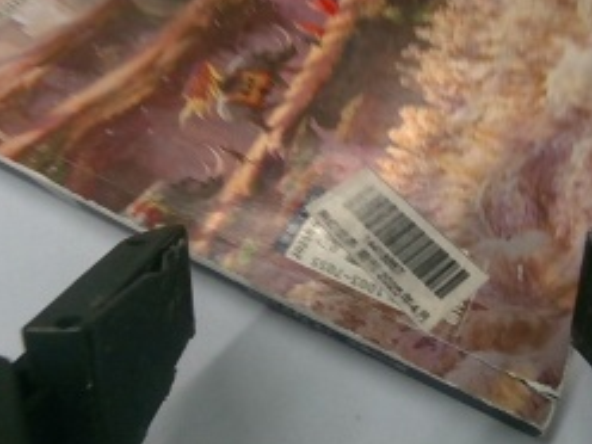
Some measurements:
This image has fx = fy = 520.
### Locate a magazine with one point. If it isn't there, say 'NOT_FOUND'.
(330,120)

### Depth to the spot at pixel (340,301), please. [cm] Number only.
10.9

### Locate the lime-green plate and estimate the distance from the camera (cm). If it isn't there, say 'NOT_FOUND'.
NOT_FOUND

